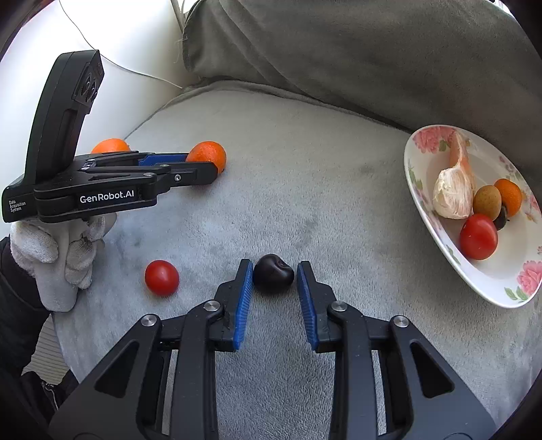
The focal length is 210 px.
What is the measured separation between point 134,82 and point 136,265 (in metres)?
0.357

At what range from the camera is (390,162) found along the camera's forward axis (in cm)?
16.4

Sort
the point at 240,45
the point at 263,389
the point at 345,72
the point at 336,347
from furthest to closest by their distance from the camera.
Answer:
the point at 240,45, the point at 345,72, the point at 263,389, the point at 336,347

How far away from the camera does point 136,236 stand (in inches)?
6.45

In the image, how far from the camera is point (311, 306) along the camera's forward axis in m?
0.081

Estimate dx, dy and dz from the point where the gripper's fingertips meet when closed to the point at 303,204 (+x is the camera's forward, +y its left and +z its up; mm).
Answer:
(26, -22, 43)

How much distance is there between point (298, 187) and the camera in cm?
16.6

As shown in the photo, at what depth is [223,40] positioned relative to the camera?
247 mm

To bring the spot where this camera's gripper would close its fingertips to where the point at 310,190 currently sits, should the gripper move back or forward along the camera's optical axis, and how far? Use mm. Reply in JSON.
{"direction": "forward", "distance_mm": 33}

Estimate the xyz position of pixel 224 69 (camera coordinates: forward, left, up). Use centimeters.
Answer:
(29.3, 8.3, 25.0)

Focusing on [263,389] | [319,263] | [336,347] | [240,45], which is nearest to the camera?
[336,347]

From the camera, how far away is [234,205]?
16.6 centimetres

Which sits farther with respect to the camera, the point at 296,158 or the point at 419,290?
the point at 296,158

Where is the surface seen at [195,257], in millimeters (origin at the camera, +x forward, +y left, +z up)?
(145, 57, -32)

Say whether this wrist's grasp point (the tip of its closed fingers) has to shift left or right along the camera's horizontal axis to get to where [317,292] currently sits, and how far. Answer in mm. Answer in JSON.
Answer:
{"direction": "right", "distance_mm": 20}

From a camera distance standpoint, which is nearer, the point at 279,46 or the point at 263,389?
the point at 263,389

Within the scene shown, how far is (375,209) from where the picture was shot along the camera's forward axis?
14.2cm

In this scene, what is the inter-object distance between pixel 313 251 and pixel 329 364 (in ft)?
0.237

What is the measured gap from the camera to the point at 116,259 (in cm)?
15.2

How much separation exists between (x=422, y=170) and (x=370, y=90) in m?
0.115

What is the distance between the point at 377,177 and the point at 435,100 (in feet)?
0.372

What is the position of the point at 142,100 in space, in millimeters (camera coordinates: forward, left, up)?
(310, 259, 226)

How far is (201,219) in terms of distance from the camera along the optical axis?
164 mm

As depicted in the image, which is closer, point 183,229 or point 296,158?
point 183,229

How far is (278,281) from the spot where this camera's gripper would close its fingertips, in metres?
0.017

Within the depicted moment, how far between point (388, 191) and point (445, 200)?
0.195 feet

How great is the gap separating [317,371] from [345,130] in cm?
21.3
